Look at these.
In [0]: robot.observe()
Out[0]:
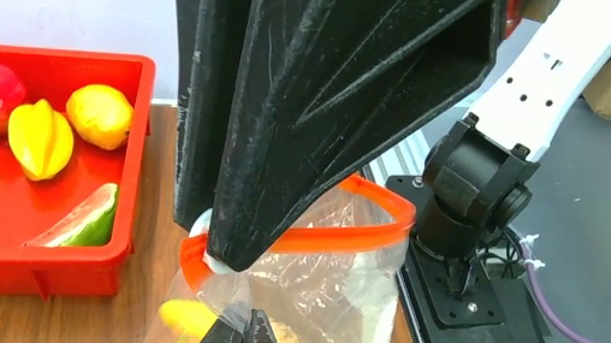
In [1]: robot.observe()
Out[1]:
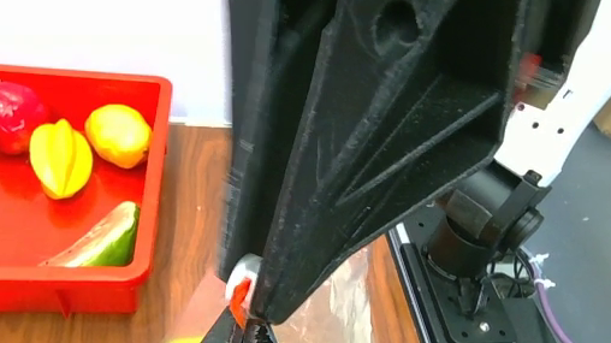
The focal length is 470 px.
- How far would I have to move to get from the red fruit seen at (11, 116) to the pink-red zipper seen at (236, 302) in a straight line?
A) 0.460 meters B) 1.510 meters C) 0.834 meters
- A
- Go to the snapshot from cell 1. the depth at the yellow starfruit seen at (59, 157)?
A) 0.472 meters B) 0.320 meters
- A
